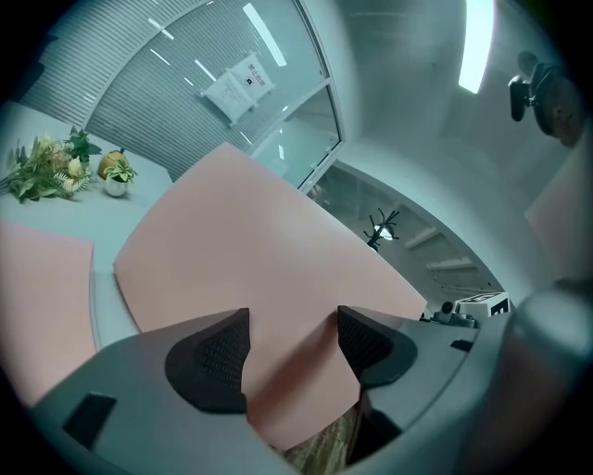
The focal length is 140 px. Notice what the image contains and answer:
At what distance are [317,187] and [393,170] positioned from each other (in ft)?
10.166

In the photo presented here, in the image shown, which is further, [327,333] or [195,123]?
[195,123]

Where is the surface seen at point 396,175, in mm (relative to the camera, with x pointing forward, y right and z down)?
(1573, 1385, -874)

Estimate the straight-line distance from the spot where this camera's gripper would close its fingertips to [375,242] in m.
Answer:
1.547

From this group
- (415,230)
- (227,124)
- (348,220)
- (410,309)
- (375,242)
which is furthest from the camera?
(348,220)

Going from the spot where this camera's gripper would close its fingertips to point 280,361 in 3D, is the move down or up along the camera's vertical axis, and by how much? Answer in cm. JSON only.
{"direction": "down", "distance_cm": 3.0}

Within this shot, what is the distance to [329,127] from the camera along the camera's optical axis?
1615mm

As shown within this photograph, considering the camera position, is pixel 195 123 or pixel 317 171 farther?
pixel 317 171

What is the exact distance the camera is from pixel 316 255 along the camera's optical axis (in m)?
0.126

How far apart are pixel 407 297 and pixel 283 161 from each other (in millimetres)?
2062

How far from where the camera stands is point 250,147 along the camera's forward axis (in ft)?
3.463

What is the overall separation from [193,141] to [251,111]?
504 mm

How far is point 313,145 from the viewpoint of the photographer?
5.802ft

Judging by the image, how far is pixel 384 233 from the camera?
283.6 cm

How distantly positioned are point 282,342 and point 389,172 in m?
2.261

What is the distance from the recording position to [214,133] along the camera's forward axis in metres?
0.801

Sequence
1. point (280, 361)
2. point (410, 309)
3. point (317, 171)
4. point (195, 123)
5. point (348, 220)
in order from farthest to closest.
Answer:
point (348, 220), point (317, 171), point (195, 123), point (410, 309), point (280, 361)

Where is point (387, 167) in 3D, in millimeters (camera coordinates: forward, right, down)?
(1636, 1312, -1020)

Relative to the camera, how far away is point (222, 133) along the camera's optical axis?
841 mm

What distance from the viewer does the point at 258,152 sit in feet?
5.252

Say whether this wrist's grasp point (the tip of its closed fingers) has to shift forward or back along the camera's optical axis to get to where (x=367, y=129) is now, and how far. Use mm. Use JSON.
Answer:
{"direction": "forward", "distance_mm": 1759}

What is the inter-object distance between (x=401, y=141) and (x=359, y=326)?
9.027 feet

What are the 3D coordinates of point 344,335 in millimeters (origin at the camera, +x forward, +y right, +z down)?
(81, 34, 65)

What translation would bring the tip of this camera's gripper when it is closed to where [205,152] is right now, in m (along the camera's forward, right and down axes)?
(0.744, -0.683, -0.713)

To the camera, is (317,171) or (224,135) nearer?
(224,135)

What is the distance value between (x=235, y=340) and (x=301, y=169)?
2109 millimetres

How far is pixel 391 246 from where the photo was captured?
3.908 metres
